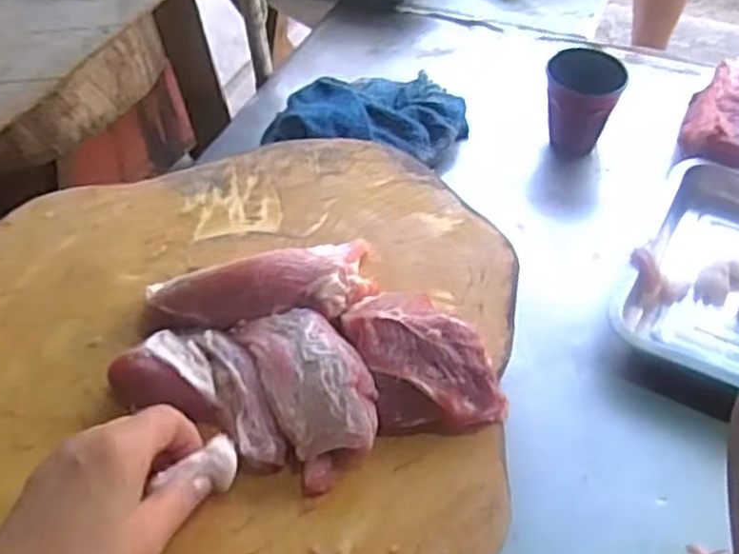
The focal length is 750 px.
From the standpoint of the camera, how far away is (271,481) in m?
0.451

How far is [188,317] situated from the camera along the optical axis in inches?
19.84

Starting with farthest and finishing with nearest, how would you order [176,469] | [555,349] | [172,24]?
[172,24] > [555,349] > [176,469]

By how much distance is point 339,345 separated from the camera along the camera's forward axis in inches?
18.26

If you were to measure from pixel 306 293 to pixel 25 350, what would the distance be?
0.180 m

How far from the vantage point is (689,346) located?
2.027ft

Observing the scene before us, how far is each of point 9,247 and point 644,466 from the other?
0.490 m

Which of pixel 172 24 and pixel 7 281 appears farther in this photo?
pixel 172 24

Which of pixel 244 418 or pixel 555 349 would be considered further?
pixel 555 349

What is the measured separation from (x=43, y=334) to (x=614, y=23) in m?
2.283

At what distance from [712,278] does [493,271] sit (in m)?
0.236

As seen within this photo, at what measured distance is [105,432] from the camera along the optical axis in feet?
1.290

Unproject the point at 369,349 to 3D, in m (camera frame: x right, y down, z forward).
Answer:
(0.001, 0.044, 0.467)

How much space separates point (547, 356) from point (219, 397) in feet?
0.921

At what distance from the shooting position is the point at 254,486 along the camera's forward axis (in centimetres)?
45.0

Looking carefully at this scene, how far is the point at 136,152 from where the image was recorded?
1660mm

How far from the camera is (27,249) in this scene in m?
0.586

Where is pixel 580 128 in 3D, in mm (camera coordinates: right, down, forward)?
(218, -154, 751)

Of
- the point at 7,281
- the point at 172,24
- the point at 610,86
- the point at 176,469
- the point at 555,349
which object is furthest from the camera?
the point at 172,24

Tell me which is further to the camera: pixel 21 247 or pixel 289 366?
pixel 21 247

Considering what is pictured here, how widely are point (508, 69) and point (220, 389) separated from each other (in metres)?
0.609

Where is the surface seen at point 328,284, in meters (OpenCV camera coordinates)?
(-0.025, 0.004, 0.501)

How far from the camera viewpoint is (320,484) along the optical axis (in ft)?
1.460
